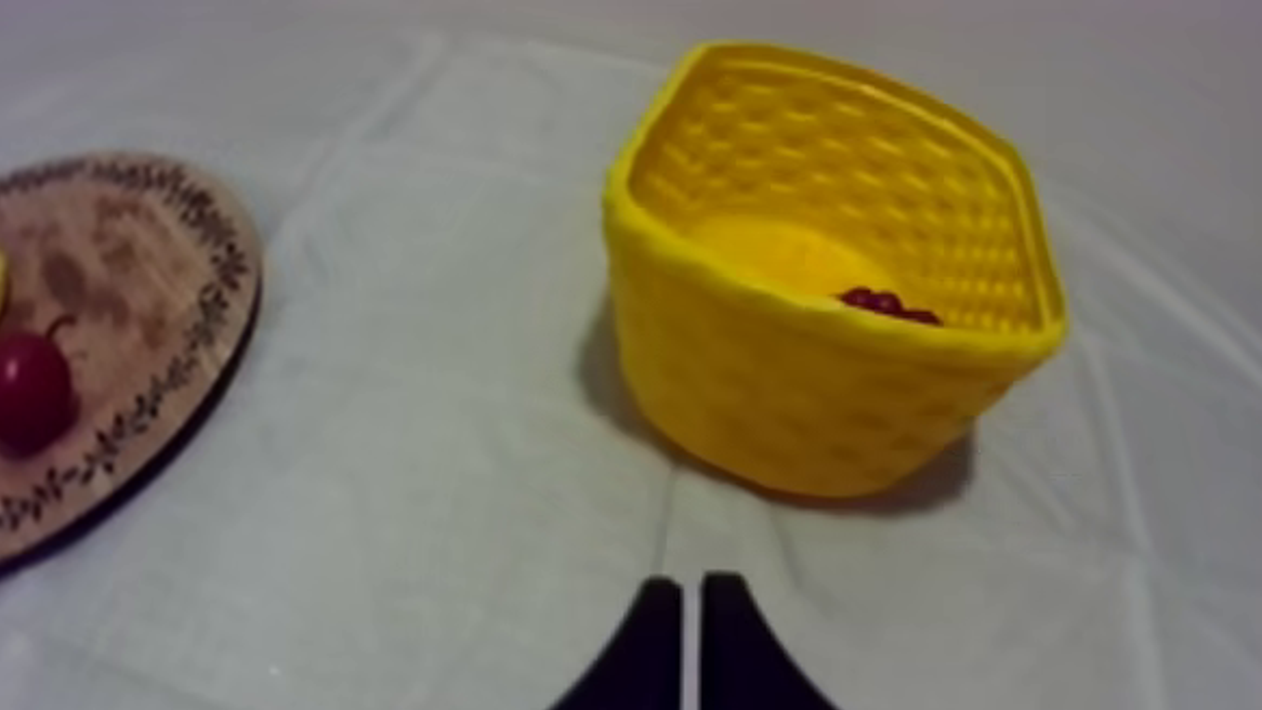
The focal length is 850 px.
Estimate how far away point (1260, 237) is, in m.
0.632
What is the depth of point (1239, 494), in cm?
41.9
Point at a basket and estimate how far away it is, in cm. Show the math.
Position in the image: (840, 369)
Endpoints: (610, 167), (1011, 386)
Size in the image = √((1011 - 610)² + (386 - 167)²) = 457 px
True size ≈ 16.2 cm
Depth = focal length × true size / size in the image = 850 × 16.2 / 457 = 30.1 cm
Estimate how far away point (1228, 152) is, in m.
0.592
